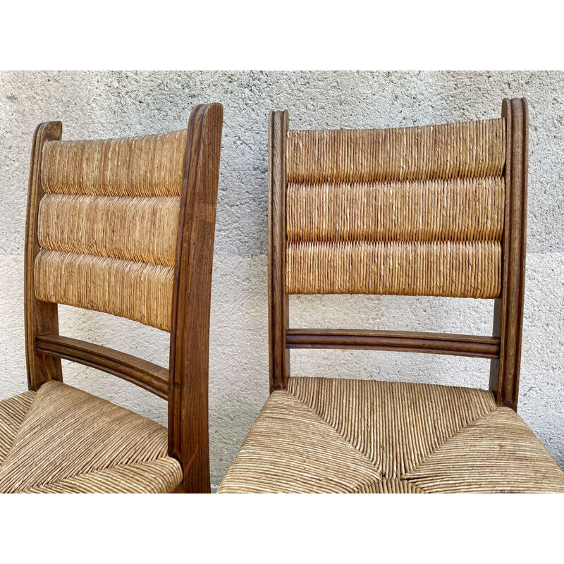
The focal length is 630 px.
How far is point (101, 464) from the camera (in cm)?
83.2
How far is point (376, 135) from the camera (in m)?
0.985
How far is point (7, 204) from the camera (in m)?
1.277
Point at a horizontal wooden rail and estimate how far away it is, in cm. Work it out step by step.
Pixel: (394, 342)
Endpoints: (286, 335), (498, 346)
Size in pixels = sqrt((498 - 286)^2 + (346 - 335)^2) = 212 px
Actual size ≈ 33.5 cm
Distance from the camera = focal length * actual size / size in pixels = 630 * 33.5 / 212 = 99.6 cm
